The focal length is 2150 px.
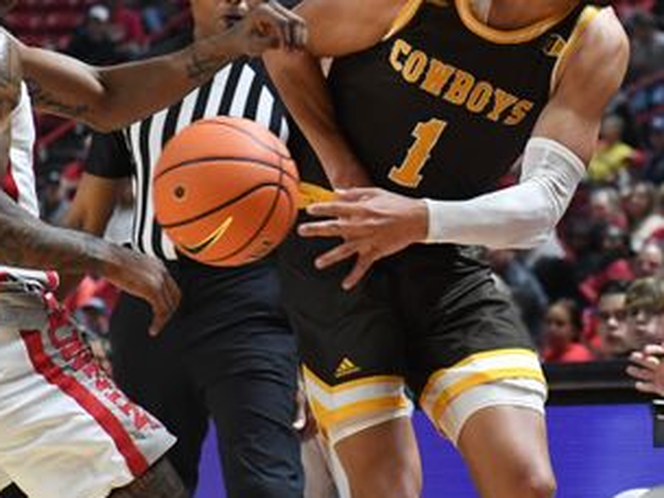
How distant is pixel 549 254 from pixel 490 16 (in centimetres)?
799

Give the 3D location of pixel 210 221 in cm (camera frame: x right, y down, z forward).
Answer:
(-25, -6, 441)

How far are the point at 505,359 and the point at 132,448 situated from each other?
0.87 m

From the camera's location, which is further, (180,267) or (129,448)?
(180,267)

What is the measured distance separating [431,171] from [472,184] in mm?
113

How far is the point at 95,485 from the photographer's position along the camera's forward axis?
4197 mm

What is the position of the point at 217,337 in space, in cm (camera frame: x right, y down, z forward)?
(-28, 22, 533)

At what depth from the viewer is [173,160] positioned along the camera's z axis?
4.47 meters

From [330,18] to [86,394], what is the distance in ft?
3.38

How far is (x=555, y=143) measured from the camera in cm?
457

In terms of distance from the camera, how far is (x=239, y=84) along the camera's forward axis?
553 cm

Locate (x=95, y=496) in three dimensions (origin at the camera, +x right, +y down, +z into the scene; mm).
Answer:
(-465, 486, 4200)

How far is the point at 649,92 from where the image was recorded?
1624 centimetres

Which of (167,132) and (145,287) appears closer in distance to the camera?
(145,287)

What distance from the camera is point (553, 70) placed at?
4.68 meters

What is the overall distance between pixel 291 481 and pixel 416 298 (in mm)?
745

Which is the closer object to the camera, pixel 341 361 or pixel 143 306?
pixel 341 361

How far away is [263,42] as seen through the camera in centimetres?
436

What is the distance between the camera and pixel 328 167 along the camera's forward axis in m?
4.72

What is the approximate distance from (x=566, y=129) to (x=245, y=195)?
0.72m

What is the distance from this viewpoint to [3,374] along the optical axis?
167 inches
